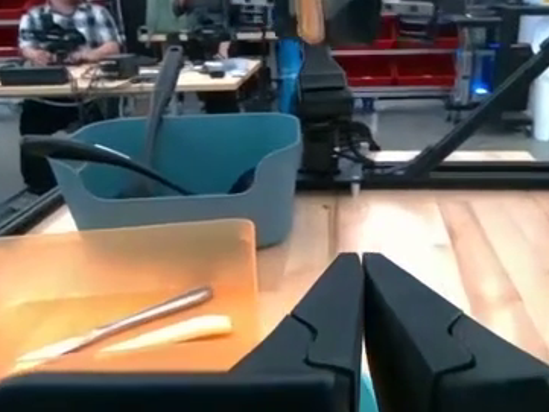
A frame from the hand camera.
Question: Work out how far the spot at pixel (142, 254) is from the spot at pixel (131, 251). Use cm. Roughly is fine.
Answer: roughly 1 centimeter

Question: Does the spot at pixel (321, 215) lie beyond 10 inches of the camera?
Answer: yes

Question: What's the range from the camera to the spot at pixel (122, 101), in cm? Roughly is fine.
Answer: Maybe 220 centimeters.

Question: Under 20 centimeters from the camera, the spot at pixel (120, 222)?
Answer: no

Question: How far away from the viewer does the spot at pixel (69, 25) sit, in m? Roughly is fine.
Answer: The depth is 2.87 meters.

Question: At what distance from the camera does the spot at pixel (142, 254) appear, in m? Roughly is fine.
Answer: That's 0.48 meters.

